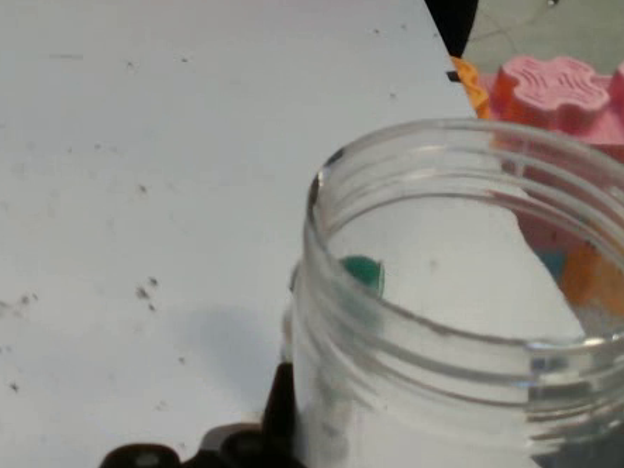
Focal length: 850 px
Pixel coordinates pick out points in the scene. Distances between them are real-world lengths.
Prompt: Can you estimate how far pixel (292,21) is from pixel (3,188)?
Response: 29.3 cm

Prompt: Can you estimate how far pixel (121,354) is from pixel (178,81)?
Response: 26.0 cm

Prompt: Can you estimate how far pixel (345,27) is from pixel (492,13)?
Response: 128.3 cm

Prompt: Pixel (206,285) and pixel (292,21): which is further from the camera?
Response: pixel (292,21)

Prompt: Pixel (178,81) or pixel (121,354), farther from camera?
Response: pixel (178,81)

Prompt: is pixel (492,13) closer than 90 cm to the camera
Response: nope

